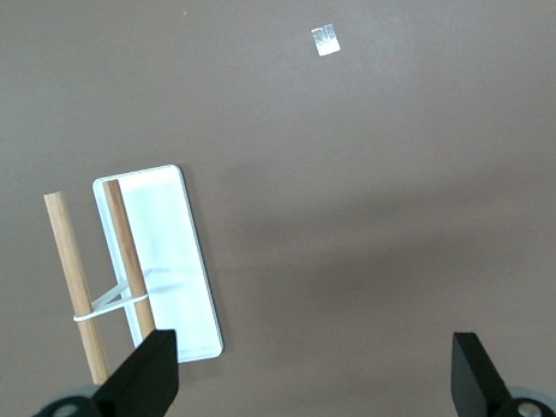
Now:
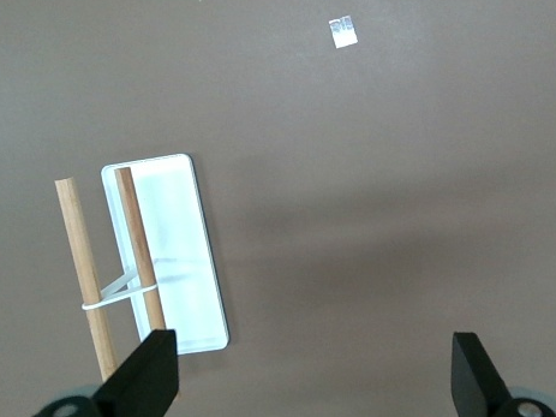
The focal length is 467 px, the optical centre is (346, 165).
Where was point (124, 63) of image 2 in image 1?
[112, 77]
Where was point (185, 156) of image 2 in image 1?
[174, 167]
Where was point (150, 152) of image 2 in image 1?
[140, 164]
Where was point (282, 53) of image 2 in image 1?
[267, 63]
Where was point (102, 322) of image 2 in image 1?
[94, 333]
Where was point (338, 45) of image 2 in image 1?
[321, 53]
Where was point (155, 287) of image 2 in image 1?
[146, 297]
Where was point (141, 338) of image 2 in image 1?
[135, 344]
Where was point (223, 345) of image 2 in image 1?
[218, 353]
